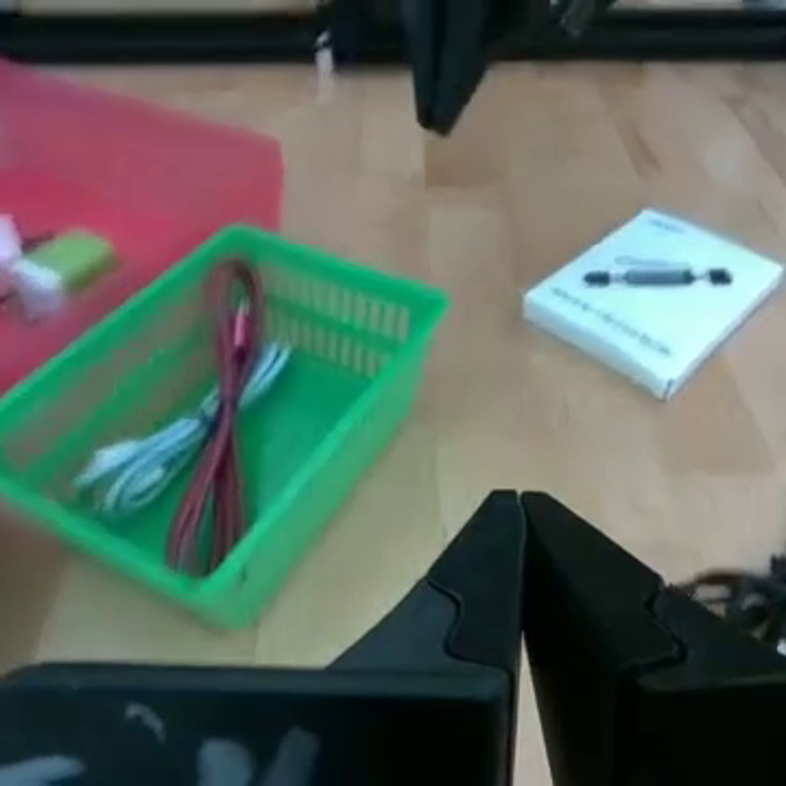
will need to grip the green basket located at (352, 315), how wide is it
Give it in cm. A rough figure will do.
roughly 11 cm
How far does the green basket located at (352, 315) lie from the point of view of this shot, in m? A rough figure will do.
roughly 0.31 m
